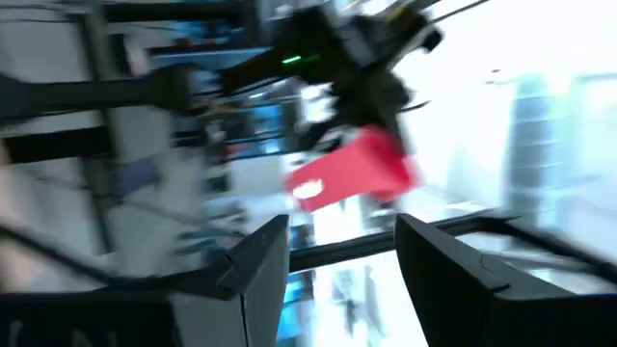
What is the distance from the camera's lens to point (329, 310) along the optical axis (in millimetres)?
3829

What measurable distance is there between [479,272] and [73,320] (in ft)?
0.23

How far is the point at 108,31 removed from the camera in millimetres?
866

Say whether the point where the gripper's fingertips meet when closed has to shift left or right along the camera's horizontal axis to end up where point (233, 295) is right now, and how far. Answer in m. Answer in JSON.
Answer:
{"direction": "left", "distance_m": 0.024}

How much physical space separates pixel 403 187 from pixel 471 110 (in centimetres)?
208.4

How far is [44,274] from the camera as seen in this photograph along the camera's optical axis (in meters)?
0.71

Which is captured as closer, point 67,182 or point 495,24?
point 67,182

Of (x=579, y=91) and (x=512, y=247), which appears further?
(x=579, y=91)

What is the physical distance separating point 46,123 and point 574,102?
178.1 cm

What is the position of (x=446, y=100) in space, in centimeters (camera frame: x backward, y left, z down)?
(-232.8, -101.4, -56.7)

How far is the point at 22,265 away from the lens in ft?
2.09

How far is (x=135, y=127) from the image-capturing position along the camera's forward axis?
1.01 metres

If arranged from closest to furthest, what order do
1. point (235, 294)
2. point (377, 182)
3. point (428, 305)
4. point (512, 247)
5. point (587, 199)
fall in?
point (235, 294) → point (428, 305) → point (377, 182) → point (512, 247) → point (587, 199)

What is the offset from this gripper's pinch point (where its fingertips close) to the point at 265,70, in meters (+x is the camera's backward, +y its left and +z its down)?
(-0.320, 0.073, -0.164)

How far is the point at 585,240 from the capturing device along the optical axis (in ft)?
4.51

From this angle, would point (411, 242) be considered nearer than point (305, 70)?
Yes

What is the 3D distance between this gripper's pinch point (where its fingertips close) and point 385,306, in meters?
3.70

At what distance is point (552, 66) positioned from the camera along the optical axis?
125.4 cm

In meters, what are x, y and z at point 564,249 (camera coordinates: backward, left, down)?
(-0.489, -0.400, 0.115)

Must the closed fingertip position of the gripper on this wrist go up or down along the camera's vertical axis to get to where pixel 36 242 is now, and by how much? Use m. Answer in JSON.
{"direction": "down", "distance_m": 0.091}

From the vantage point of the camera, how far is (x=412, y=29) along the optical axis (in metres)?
0.27

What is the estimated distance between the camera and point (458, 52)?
211.6cm

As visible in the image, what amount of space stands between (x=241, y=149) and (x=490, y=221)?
332.2 cm

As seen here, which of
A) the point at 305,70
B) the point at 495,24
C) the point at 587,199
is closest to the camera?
the point at 305,70

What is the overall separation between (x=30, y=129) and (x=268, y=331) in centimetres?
108.0

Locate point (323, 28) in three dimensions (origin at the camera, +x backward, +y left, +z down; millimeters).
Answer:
(-329, -13, -157)

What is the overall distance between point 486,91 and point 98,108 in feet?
6.66
